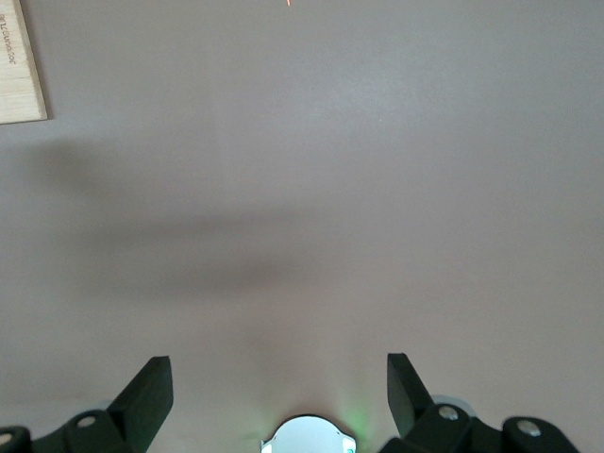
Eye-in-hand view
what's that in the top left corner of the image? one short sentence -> It's part of a flat, pale wooden piece with some small lettering on it.
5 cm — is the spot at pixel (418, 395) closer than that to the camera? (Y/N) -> N
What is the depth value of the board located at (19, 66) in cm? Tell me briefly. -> 57.7 cm, roughly.
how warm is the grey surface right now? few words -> Can't tell from a photo
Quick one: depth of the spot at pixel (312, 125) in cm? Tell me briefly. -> Looks like 59.7 cm.
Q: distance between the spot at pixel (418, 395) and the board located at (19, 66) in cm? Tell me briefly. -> My estimate is 74.2 cm.
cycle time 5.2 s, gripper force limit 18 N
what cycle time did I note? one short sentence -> The cycle time you noted is 5.2 s.
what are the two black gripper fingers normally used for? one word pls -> Grasping
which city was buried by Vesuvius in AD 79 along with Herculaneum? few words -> Pompeii
